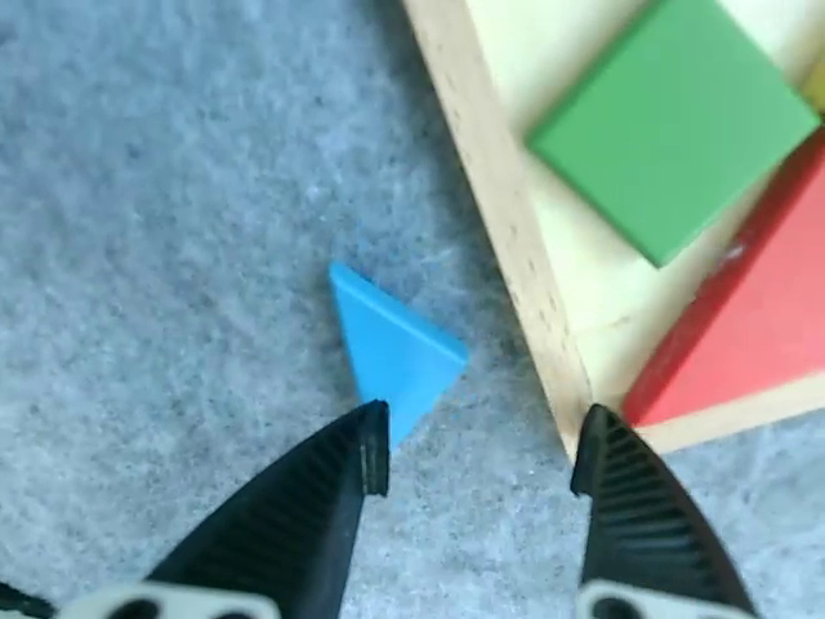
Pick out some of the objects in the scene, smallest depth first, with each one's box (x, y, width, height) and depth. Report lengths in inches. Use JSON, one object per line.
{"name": "green square block", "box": [527, 0, 292, 266], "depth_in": 3.8}
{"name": "red triangle block", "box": [624, 126, 201, 300], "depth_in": 4.4}
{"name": "blue triangle block", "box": [329, 263, 139, 186], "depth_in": 4.6}
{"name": "wooden tray", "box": [405, 0, 420, 454], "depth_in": 4.7}

